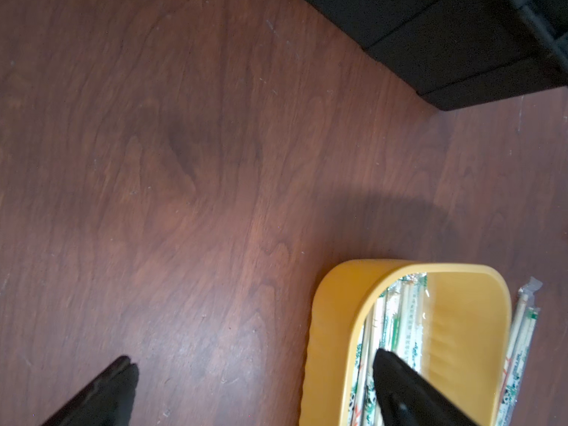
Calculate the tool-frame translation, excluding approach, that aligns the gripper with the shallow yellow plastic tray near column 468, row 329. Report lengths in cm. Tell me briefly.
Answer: You'd move 19.2 centimetres to the right and 10.2 centimetres down.
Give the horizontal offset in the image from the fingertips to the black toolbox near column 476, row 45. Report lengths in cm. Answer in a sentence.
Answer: The lateral offset of the black toolbox near column 476, row 45 from the gripper fingertips is 13.9 centimetres to the right.
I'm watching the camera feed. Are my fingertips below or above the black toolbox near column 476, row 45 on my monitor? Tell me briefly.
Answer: In the shot, the fingertips are below the black toolbox near column 476, row 45.
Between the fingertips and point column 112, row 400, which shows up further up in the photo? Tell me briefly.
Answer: The fingertips are further up in the photo.
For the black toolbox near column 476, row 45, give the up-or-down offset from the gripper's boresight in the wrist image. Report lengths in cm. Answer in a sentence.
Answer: Viewed through the wrist-mounted camera, the black toolbox near column 476, row 45 is displaced vertically from the gripper's boresight by 10.7 centimetres up.
